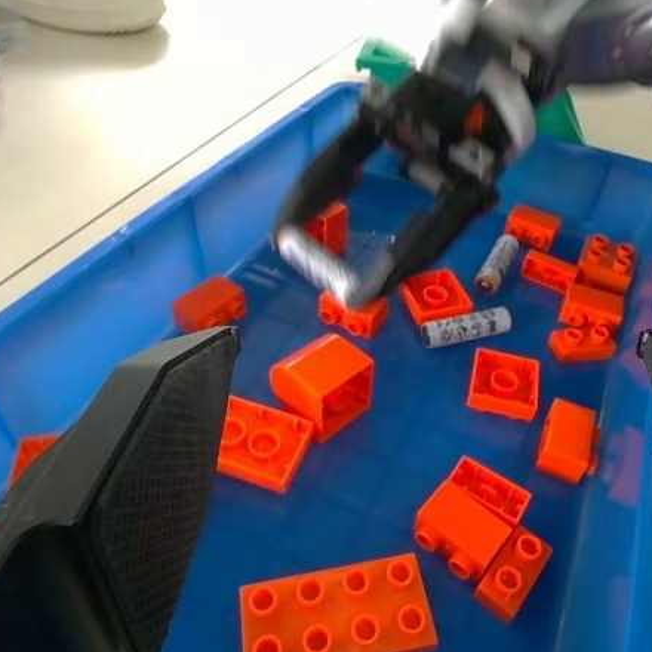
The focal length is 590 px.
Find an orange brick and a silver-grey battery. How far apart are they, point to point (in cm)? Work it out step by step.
Orange brick: pixel (520, 563), depth ≈ 19.8 cm
Silver-grey battery: pixel (483, 323), depth ≈ 28.2 cm
Gap across the image ≈ 8.0 cm
Depth gap = 28.2 - 19.8 = 8.4 cm
Straight-line distance = √(gap across the image² + depth gap²) = √(8.0² + 8.4²) = 11.6 cm
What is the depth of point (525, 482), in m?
0.231
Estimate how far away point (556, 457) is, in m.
0.229
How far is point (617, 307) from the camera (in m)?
0.298
